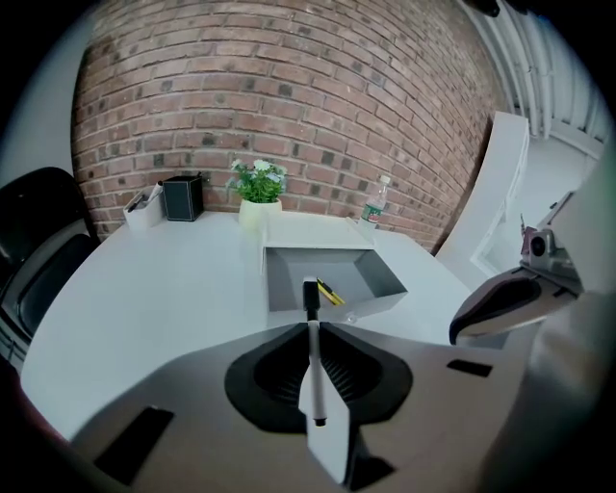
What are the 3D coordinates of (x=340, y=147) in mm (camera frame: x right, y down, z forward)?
(102, -352, 435)

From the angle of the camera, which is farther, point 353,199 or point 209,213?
point 353,199

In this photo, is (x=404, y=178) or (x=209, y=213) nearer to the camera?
(x=209, y=213)

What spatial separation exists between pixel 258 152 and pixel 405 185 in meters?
0.654

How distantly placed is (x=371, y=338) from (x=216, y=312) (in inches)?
8.05

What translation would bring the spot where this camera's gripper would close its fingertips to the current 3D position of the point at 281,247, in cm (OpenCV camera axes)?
(-6.1, -5.7, 15.0)

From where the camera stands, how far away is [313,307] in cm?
12.6

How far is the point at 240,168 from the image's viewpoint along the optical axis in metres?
0.319

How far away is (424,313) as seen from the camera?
0.268 m

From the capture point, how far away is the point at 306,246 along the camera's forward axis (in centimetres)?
25.2

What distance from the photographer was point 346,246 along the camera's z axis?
0.285 metres

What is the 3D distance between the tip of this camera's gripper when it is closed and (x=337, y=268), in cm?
21.5

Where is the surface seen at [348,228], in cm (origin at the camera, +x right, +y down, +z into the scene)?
(9.6, -5.3, 35.6)

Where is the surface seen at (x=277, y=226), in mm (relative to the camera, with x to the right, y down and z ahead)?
(-64, -44, 274)

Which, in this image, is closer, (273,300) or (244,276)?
(273,300)

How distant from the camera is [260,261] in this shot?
0.895ft

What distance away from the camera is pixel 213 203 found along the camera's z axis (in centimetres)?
42.2

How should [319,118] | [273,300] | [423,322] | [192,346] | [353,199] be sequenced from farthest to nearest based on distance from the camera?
[353,199] > [319,118] > [423,322] > [273,300] > [192,346]

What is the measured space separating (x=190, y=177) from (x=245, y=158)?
17.9cm

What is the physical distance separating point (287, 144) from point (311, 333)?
19.35 inches

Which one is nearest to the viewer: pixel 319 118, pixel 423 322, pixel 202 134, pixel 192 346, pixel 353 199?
pixel 192 346

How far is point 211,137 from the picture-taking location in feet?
1.020

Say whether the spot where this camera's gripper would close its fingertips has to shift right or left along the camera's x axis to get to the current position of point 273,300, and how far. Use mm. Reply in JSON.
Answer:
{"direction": "left", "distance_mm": 64}

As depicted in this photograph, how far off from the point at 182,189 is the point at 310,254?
0.376m

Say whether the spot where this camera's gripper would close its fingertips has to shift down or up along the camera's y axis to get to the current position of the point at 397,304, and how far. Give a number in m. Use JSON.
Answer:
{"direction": "down", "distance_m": 0.066}

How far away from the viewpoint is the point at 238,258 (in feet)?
0.929

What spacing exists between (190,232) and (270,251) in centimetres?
24.7
